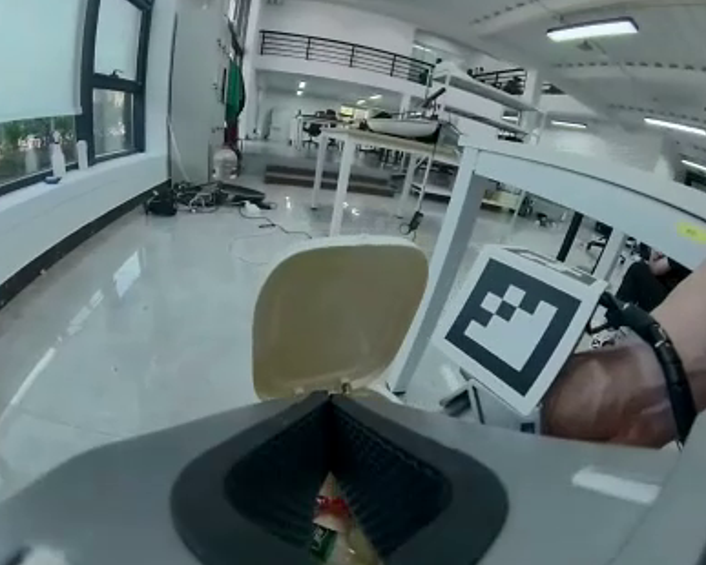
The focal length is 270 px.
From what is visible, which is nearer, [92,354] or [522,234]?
[92,354]

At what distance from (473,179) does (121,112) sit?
3024 millimetres

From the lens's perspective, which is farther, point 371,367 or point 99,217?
point 99,217

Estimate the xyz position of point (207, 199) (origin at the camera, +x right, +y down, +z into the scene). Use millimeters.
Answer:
(-1226, -698, 2068)

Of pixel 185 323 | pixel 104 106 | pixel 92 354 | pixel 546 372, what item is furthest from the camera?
pixel 104 106

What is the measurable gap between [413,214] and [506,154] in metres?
2.788

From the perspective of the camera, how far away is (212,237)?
5.315ft

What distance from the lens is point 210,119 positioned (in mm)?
2231

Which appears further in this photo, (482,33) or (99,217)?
(482,33)

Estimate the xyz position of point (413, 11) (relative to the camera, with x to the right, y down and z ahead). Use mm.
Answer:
(942, -3704, 2805)

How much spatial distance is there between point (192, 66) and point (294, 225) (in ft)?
6.309

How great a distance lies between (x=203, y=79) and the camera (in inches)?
78.41

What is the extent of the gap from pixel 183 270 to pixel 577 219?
3081mm

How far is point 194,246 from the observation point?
1.469m

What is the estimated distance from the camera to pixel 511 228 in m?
3.713

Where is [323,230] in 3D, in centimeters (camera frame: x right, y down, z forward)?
(-22.0, -39.7, 206.5)

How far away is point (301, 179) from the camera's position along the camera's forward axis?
11.169ft

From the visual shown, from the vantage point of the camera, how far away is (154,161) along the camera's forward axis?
2.042 meters

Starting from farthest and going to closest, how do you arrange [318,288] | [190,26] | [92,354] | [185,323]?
[190,26], [185,323], [92,354], [318,288]

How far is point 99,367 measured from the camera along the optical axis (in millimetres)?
657

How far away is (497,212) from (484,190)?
4.690 meters

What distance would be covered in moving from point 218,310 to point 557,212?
6966mm

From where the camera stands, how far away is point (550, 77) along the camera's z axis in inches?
144.46
